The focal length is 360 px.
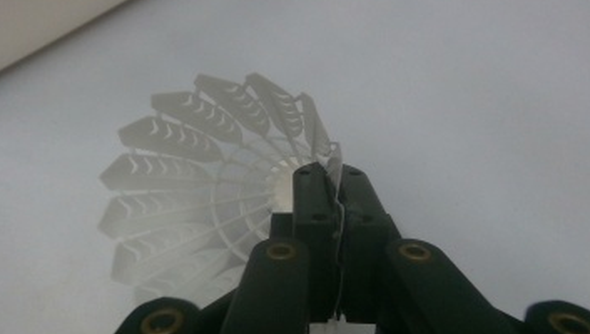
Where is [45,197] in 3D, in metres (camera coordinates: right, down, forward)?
(-0.101, 0.013, 0.145)

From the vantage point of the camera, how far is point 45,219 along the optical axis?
142mm

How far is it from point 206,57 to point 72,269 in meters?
0.112

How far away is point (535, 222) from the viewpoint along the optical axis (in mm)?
163

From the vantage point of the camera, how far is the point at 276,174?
16.1 centimetres

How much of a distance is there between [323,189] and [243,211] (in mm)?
58

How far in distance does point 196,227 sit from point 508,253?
0.132 metres

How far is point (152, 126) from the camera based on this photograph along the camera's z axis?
0.163m

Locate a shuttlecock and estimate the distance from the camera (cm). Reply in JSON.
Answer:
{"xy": [213, 182], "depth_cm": 15.4}

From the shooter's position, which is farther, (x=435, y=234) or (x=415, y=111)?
(x=415, y=111)

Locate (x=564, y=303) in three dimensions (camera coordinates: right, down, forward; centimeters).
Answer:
(4.5, 2.3, 6.1)

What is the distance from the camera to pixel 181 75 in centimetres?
17.6

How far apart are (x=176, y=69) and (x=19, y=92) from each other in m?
0.070

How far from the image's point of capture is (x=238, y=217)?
144 millimetres

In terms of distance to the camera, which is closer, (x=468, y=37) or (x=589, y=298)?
(x=589, y=298)

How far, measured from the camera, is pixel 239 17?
195 millimetres

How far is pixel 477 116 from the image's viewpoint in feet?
0.603

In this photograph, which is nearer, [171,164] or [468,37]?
[171,164]
